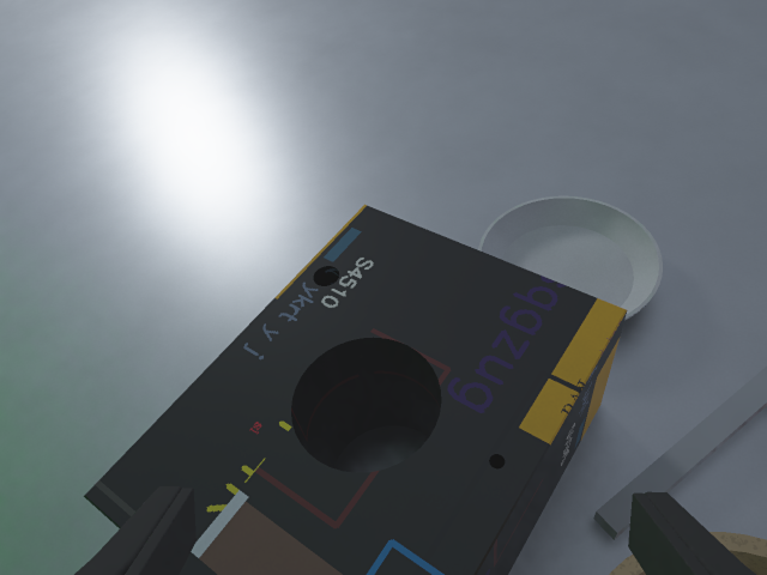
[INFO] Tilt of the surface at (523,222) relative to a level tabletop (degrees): 43
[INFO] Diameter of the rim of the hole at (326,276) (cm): 1
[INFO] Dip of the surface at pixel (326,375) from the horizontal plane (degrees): 90
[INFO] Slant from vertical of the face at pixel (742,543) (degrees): 90
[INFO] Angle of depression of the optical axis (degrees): 50
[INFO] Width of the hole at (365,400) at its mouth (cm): 4
